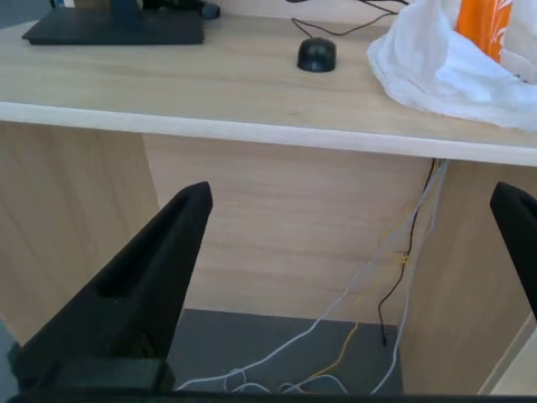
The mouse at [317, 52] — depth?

46 cm

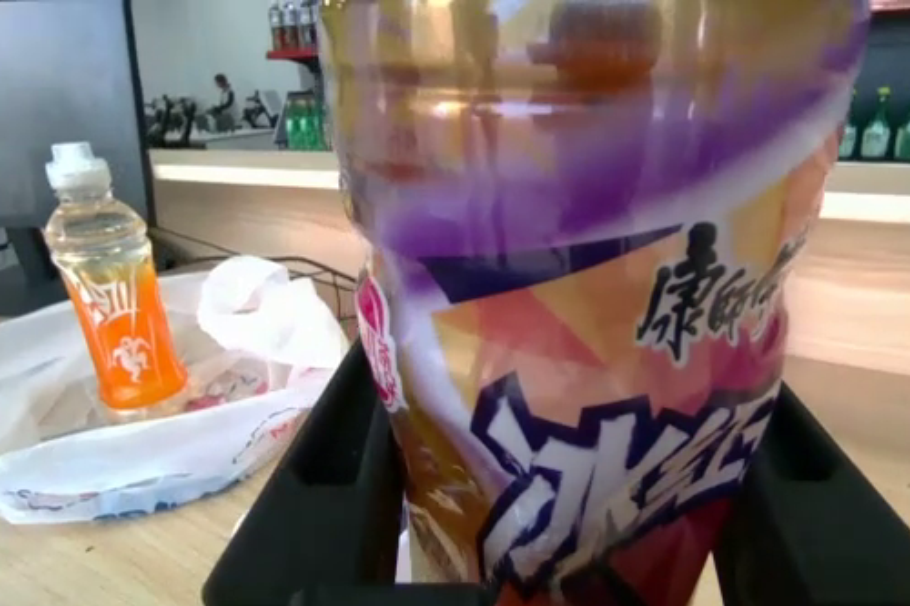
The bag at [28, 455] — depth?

38 cm

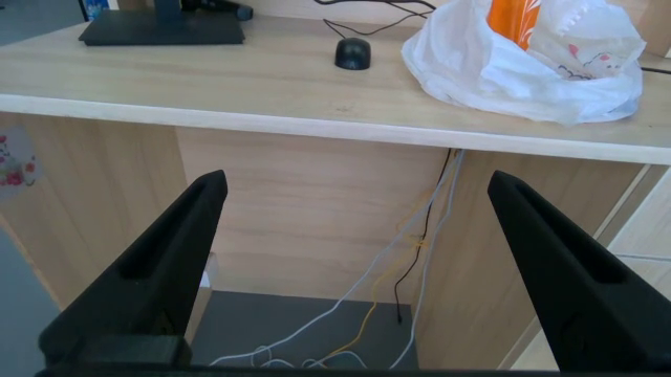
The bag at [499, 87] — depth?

32 cm

